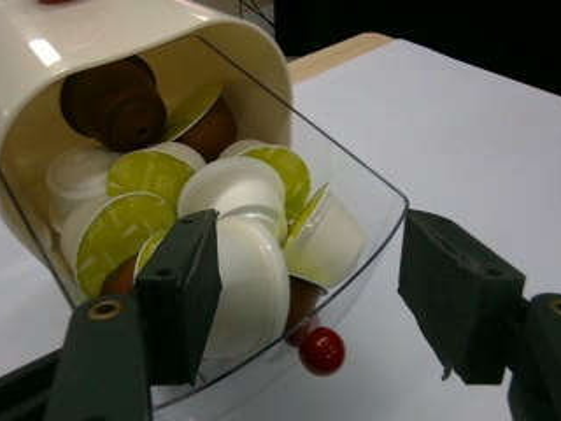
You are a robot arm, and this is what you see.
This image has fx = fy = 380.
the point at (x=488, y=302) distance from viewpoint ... 0.069 metres
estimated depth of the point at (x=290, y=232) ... 0.166 metres
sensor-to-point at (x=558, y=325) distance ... 0.061 metres
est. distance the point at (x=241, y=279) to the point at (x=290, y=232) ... 0.067 metres
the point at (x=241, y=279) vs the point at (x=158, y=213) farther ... The point at (x=158, y=213)
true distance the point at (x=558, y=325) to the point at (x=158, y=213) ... 0.154 metres
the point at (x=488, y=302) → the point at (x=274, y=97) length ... 0.143 metres
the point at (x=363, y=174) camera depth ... 0.161 metres
